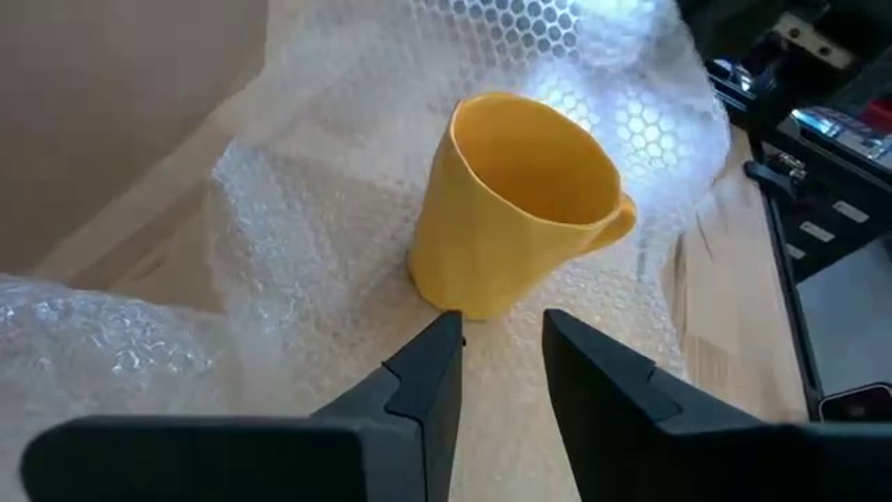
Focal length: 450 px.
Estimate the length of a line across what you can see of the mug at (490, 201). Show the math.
Actual size ≈ 11.5 cm
Opposite edges: (410, 253), (592, 137)
Size in the image = √((592 − 410)² + (253 − 137)²) = 216 px
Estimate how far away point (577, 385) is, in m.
0.078
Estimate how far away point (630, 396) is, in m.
0.064
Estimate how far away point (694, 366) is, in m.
0.301
